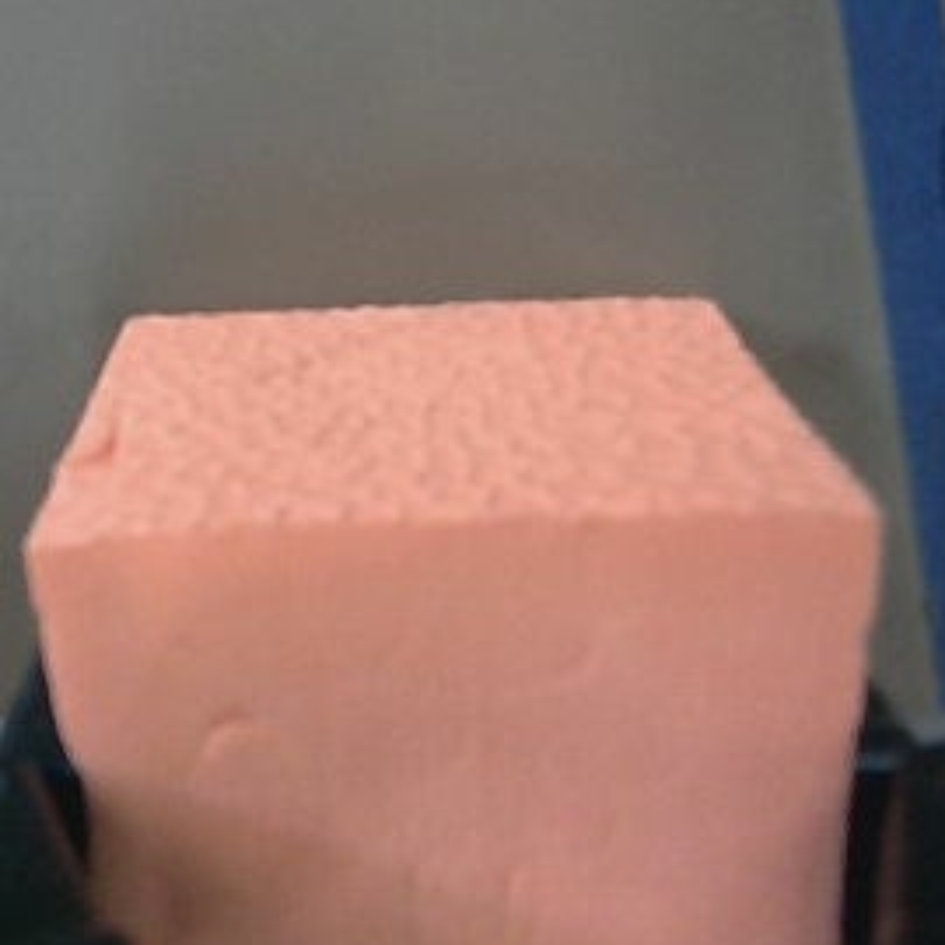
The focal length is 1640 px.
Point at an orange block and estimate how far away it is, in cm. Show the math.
Position in the image: (456, 617)
Endpoints: (54, 694), (859, 694)
Size in pixels = 859 - 54 = 805 px
True size ~ 5.6 cm
Distance from the camera = focal length * true size / size in pixels = 1640 * 5.6 / 805 = 11.4 cm
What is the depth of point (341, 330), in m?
0.153
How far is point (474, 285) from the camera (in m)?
0.169
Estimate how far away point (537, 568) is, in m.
0.111
